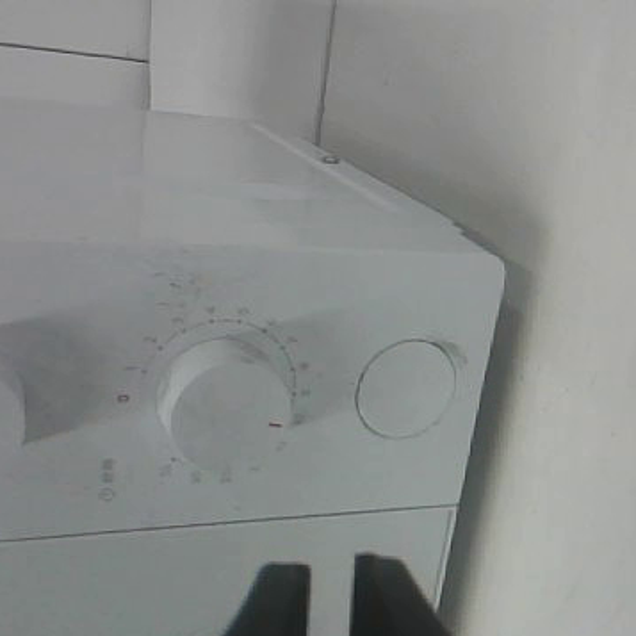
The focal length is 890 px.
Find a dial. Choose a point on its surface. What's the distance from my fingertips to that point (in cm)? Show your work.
Where the fingertips would meet: at (326, 624), depth ≈ 12.0 cm
Dial: at (225, 399), depth ≈ 25.2 cm
Forward = object depth - fingertip depth = 25.2 - 12.0 = 13.2 cm
Right of the fingertips ≈ -2.9 cm
Down from the fingertips ≈ -2.9 cm
Distance = sqrt(forward^2 + right^2 + down^2) = sqrt(13.2^2 + (-2.9)^2 + (-2.9)^2) = 13.8 cm
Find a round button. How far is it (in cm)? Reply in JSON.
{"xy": [407, 387], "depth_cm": 28.7}
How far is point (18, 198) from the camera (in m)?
0.274
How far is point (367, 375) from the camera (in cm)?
28.1
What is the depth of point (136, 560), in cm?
28.3
